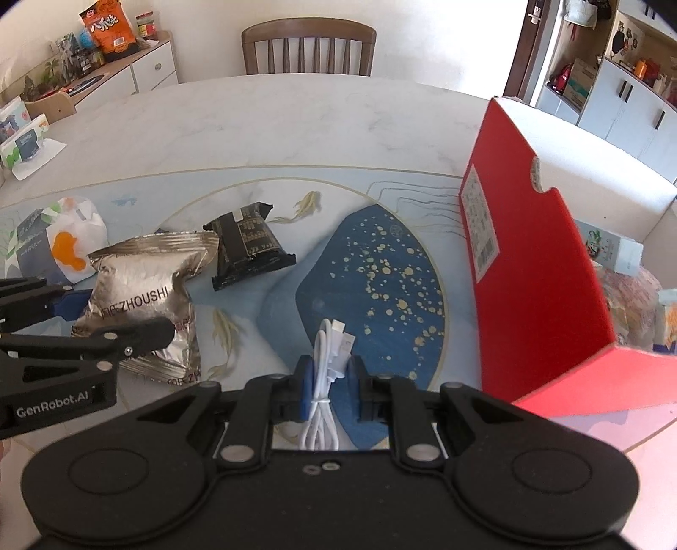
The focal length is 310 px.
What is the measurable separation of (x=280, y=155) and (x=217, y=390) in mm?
279

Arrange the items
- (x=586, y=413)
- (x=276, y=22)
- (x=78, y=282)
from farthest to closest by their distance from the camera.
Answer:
(x=276, y=22)
(x=78, y=282)
(x=586, y=413)

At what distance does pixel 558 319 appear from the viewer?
112mm

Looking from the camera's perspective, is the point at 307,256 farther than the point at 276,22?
No

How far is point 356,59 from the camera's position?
0.874m

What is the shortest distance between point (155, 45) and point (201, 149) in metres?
0.895

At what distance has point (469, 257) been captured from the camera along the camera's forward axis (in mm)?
238

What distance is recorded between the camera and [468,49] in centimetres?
83.2

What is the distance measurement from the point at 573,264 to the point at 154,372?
0.227 meters

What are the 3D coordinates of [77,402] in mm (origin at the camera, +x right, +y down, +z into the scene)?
(-93, 41, 82)

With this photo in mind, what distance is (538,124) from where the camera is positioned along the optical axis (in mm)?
194

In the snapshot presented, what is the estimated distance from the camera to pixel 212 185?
27.8 centimetres

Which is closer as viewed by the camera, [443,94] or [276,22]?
[443,94]

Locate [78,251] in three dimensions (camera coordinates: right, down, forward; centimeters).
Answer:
(-20.6, -3.2, 19.5)

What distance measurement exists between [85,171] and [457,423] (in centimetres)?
47.6

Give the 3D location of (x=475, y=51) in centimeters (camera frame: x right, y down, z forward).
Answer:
(53.4, -88.9, 83.2)

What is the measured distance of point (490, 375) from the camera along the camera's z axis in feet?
0.565

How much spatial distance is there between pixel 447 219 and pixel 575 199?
0.150m

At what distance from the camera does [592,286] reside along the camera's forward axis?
0.092 m

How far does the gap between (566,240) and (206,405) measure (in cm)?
15.2

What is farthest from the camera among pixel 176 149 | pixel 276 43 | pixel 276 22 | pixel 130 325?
pixel 276 43

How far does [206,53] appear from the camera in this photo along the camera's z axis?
0.859 meters

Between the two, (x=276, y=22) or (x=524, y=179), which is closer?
(x=524, y=179)
